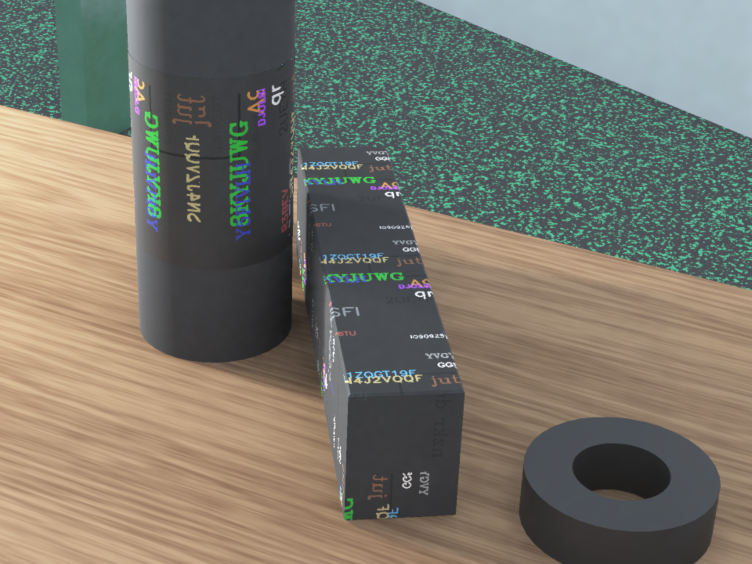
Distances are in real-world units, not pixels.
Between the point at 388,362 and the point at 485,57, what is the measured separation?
13.258 ft

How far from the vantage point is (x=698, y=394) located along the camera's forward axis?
1.974 ft

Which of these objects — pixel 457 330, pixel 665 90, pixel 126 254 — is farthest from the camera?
pixel 665 90

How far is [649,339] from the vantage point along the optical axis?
636 millimetres

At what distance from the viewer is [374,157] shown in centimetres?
66.0

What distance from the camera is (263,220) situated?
58.9cm

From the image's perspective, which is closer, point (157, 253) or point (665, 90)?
point (157, 253)

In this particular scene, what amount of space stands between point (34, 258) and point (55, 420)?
0.408 ft

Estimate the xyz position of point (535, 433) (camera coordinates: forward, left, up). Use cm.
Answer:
(57.5, -5.7, -5.4)

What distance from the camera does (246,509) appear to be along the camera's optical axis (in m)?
0.530

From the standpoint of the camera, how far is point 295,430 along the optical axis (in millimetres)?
571

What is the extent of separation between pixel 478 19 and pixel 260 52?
4230 mm

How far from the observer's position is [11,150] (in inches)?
30.41

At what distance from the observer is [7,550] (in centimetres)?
50.7

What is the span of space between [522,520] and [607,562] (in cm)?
3.5

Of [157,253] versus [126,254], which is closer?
[157,253]

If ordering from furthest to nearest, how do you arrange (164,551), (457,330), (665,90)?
(665,90), (457,330), (164,551)

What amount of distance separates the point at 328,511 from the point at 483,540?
0.172 feet

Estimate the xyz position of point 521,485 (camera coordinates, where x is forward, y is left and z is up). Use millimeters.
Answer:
(547, -49, -69)

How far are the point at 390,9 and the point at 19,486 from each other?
4.385 m

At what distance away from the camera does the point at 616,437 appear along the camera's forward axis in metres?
0.540

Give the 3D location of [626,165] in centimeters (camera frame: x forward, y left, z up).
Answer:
(388.6, -60.5, 28.1)
